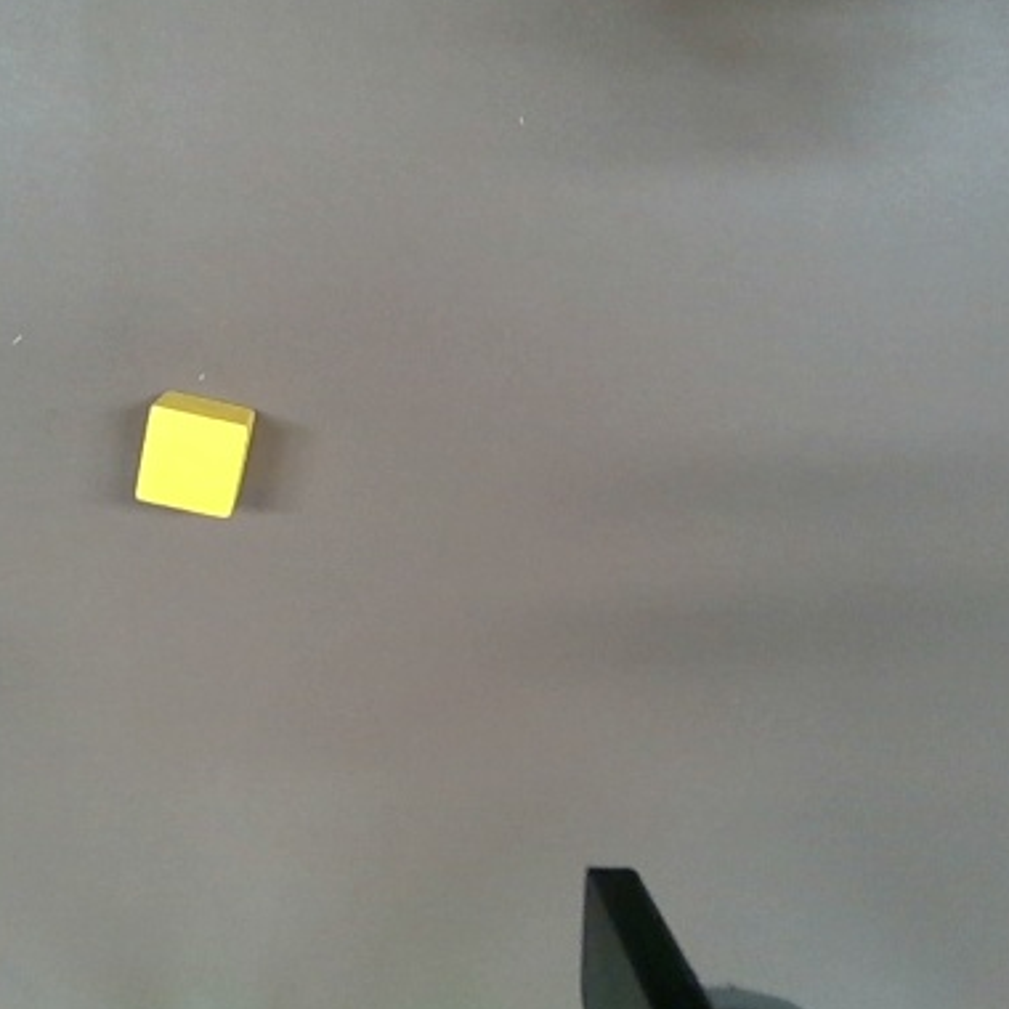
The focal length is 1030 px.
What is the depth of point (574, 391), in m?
0.551
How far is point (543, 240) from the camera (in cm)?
53.0
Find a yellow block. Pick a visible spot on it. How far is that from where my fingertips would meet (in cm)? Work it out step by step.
Where the fingertips would meet: pixel (292, 893), depth ~ 16.4 cm
Yellow block: pixel (197, 442), depth ~ 50.5 cm
Ahead = object depth - fingertip depth = 50.5 - 16.4 = 34.1 cm
Right of the fingertips ~ -6.9 cm
Down from the fingertips ~ -9.8 cm
Distance = sqrt(ahead**2 + right**2 + down**2) = sqrt(34.1**2 + (-6.9)**2 + (-9.8)**2) = 36.1 cm
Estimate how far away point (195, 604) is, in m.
0.582
